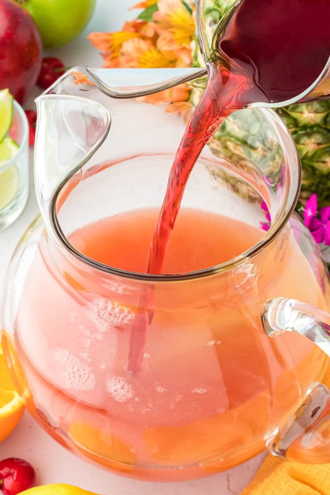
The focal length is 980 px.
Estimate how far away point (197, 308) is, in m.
0.477
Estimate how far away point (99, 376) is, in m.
0.487
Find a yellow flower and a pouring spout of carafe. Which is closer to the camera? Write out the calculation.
Yellow flower: pixel (142, 55), depth ≈ 71.6 cm
Pouring spout of carafe: pixel (64, 145), depth ≈ 49.9 cm
Depths: 49.9 < 71.6
Closer: pouring spout of carafe
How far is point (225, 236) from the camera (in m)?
0.557
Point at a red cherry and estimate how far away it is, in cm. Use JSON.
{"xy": [31, 125], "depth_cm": 74.9}
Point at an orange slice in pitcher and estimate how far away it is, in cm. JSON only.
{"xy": [102, 447], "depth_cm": 49.6}
